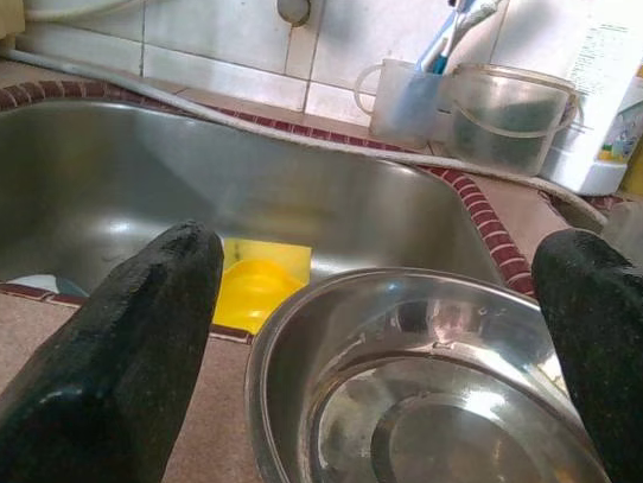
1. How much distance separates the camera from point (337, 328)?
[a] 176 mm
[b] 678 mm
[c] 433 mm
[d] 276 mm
a
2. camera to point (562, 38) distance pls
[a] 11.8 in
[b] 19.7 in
b
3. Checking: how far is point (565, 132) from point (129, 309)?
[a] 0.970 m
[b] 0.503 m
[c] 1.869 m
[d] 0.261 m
b
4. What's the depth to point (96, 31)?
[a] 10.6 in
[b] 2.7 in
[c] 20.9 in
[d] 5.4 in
c
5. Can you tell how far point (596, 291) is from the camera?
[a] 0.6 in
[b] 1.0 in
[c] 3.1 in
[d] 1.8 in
c
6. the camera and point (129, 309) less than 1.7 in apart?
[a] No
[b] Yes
a
